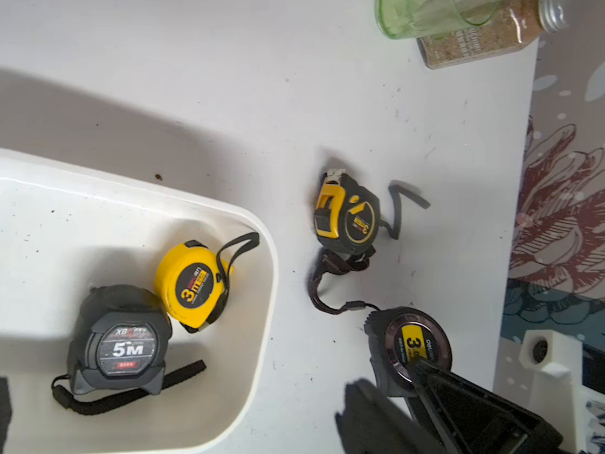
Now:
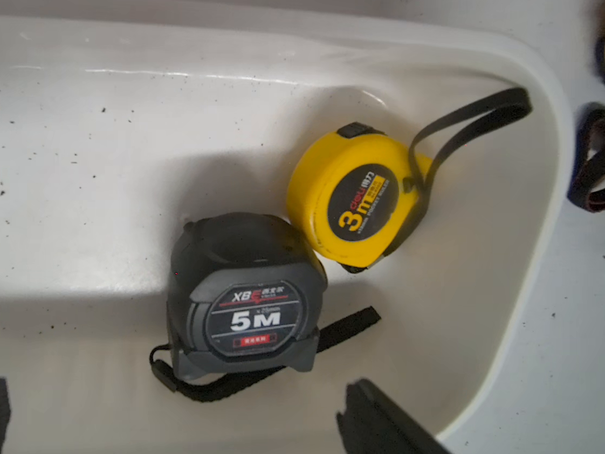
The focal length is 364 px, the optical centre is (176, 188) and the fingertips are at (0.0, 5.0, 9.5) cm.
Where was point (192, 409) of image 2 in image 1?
[78, 420]
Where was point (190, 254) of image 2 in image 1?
[93, 305]
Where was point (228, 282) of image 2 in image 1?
[115, 320]
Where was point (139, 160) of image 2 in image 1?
[68, 245]
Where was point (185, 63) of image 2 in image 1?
[105, 194]
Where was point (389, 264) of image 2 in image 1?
[212, 330]
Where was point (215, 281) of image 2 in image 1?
[107, 319]
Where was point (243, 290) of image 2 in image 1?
[123, 327]
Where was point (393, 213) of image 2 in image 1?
[211, 294]
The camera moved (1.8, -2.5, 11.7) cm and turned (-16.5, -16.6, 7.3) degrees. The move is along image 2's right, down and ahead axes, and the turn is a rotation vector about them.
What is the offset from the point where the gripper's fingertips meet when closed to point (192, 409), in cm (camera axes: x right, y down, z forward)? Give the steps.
Match in image 1: (78, 420)
Lens distortion: small
With the camera's turn undone = (78, 420) rotated by (16.5, 16.6, -7.3) degrees = (211, 291)
Disparity in y = 291 - 409 = -118 px
Pixels from centre = 291 - 188 = 103 px
Depth = (focal length × move down - pixels from centre × move ahead) / disparity = (364 × (-2.5) - 103 × 11.7) / (-118) = (-910 - 1205.1) / (-118) = -2115.1 / (-118) = 17.9 cm
Right of the camera ≈ 0.8 cm
Down from the camera ≈ 10.1 cm
Offset = (right, down, depth) - fingertips = (0.8, 10.1, 17.9) - (0.0, 5.0, 9.5) = (0.8, 5.1, 8.4) cm
Between the fingers? no
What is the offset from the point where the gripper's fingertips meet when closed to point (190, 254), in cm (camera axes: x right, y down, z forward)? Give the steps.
Match in image 1: (93, 305)
Lens distortion: small, but non-square pixels can throw off triangulation
Depth by eye ≈ 15.2 cm
Right of the camera ≈ 0.6 cm
Down from the camera ≈ 2.6 cm
Offset = (right, down, depth) - fingertips = (0.6, 2.6, 15.2) - (0.0, 5.0, 9.5) = (0.6, -2.4, 5.7) cm
Between the fingers? no
